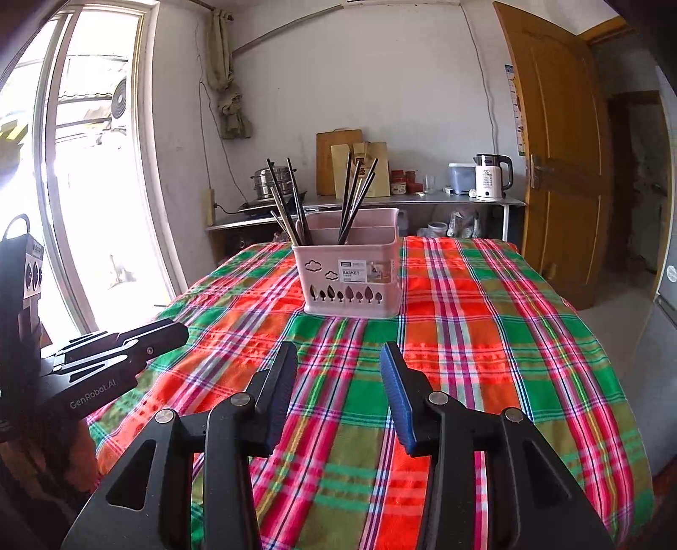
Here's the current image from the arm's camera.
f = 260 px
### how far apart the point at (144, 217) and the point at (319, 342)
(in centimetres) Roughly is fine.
144

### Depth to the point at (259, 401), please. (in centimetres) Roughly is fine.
8

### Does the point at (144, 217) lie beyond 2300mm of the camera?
no

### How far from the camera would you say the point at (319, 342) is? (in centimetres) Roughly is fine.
33

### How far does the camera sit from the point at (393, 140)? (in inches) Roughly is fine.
58

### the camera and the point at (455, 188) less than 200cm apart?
yes

